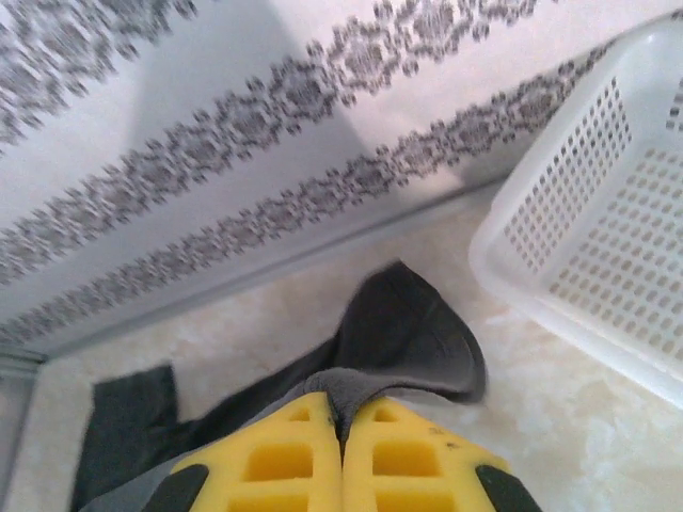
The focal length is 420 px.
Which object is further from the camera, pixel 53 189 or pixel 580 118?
pixel 53 189

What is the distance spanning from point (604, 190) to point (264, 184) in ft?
1.11

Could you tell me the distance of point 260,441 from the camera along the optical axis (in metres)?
0.07

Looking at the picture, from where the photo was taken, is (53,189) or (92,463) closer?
(53,189)

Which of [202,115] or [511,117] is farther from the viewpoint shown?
[511,117]

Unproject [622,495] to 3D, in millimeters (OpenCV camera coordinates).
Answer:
(212, 177, 314)

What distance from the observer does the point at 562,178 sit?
359mm

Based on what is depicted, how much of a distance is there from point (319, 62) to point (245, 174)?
0.491 ft

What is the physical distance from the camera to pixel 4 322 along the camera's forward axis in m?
0.67

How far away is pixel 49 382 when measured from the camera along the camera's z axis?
0.73 meters

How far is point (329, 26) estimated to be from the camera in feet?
1.03

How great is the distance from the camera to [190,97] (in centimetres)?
35.4

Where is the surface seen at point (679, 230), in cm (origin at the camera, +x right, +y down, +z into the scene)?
(29.0, -2.5, 35.7)

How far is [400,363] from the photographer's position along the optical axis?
1.408ft

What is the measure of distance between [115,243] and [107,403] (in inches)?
10.70

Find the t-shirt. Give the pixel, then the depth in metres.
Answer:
(412, 336), 0.436 metres

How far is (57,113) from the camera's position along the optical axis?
35.4 cm

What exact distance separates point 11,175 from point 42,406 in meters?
0.49
